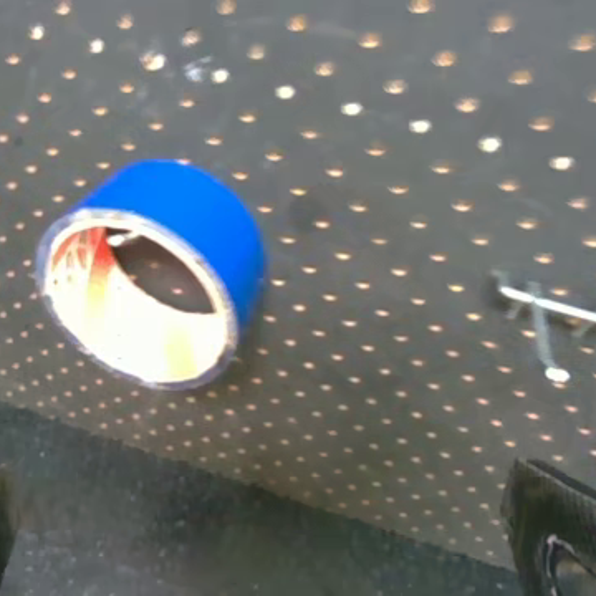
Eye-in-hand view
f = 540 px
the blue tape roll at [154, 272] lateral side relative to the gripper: left
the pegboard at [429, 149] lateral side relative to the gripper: right
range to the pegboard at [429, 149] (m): 0.20
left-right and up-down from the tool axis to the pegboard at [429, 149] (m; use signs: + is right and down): (0.06, -0.03)
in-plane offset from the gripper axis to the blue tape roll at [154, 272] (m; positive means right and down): (-0.06, 0.05)
